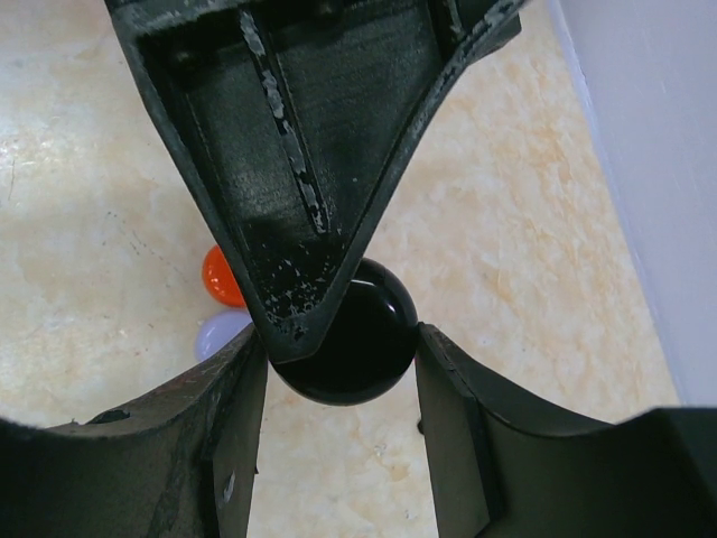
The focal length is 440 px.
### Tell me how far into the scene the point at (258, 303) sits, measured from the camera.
112 mm

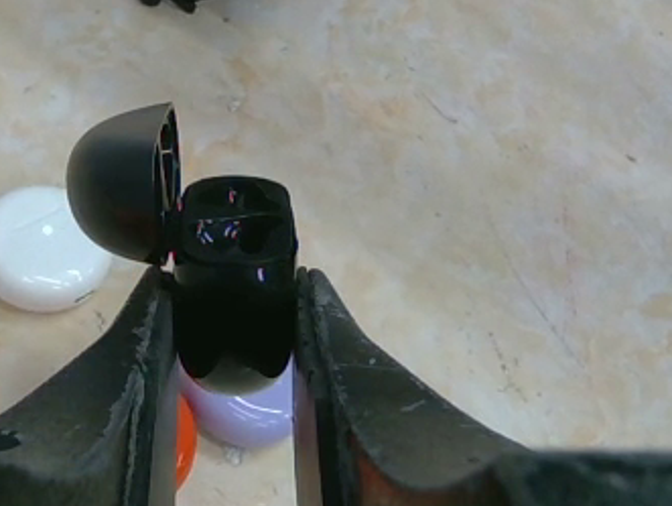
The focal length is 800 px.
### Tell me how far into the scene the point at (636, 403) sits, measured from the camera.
370 mm

